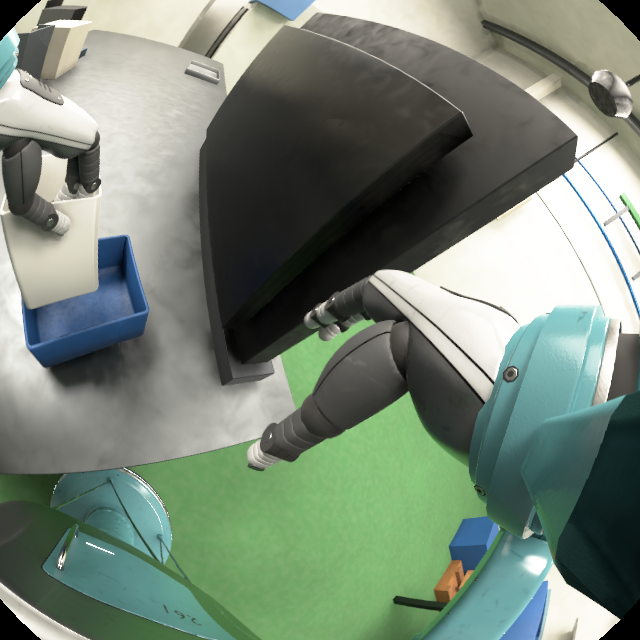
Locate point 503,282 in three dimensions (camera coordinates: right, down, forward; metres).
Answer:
(2.805, -0.573, 3.187)

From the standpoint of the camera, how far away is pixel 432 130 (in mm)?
127

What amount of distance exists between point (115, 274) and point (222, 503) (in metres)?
1.130

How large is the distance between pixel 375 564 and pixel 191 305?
2.062m

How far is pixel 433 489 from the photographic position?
79.68 inches

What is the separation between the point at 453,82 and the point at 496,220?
428.9 cm

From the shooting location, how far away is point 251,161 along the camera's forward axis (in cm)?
29.4

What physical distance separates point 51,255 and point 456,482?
11.775 feet

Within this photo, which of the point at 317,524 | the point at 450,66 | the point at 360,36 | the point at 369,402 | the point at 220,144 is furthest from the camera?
the point at 317,524

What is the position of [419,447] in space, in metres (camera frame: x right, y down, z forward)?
(0.973, 1.247, 2.161)

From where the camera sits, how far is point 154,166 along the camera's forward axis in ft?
1.532

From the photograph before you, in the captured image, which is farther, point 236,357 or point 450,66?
point 236,357

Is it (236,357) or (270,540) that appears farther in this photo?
(270,540)

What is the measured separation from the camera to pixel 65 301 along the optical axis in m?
0.249

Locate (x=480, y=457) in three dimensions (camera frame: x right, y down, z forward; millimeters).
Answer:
(36, 31, 44)

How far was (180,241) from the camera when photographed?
450 mm

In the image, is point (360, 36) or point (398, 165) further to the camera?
point (360, 36)

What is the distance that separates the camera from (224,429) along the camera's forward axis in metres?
0.361

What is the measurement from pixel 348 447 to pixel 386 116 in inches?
70.66

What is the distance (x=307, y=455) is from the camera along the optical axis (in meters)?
1.377

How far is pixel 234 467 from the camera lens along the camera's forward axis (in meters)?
1.071

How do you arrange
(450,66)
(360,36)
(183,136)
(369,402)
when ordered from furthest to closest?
(183,136), (360,36), (450,66), (369,402)

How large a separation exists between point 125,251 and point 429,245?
41.6 cm
